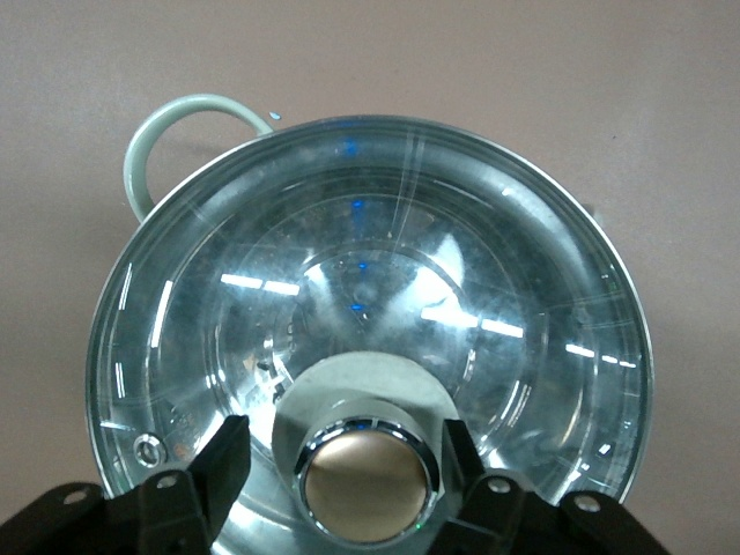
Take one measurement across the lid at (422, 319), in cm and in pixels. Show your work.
Actual size ≈ 22.8 cm
Opposite edges: (88, 384), (629, 279)
Apparent size = √((629 − 88)² + (384 − 279)²) = 551 px
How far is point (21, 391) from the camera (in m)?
0.330
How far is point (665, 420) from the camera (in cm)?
33.4
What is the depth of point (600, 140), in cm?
30.7
